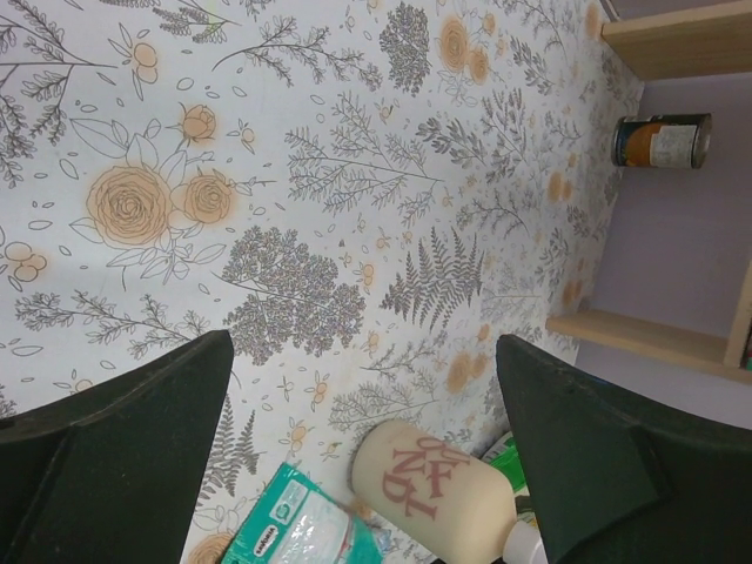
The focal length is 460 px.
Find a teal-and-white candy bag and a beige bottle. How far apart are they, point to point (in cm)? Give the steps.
Teal-and-white candy bag: pixel (296, 525), depth ≈ 33.5 cm
Beige bottle: pixel (440, 494), depth ≈ 33.4 cm
Offset in the image plane ≈ 10.7 cm
Depth offset = 33.5 - 33.4 = 0.1 cm
Total distance = sqrt(offset in the image plane^2 + depth offset^2) = sqrt(10.7^2 + 0.1^2) = 10.7 cm
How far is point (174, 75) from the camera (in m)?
0.228
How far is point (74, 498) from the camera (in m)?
0.070
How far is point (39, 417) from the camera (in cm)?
7.8
